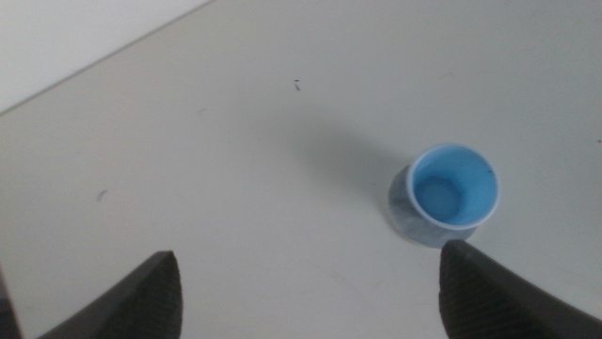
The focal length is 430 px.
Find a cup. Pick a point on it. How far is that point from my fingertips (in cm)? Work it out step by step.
Where the fingertips would meet: pixel (314, 280), depth ≈ 11.9 cm
Cup: pixel (444, 188), depth ≈ 42.5 cm
Forward = object depth - fingertip depth = 42.5 - 11.9 = 30.6 cm
Right of the fingertips ≈ 13.9 cm
Down from the fingertips ≈ -1.2 cm
Total distance = √(forward² + right² + down²) = √(30.6² + 13.9² + (-1.2)²) = 33.6 cm
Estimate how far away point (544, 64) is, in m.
0.463
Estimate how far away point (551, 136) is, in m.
0.440
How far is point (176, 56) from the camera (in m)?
0.503
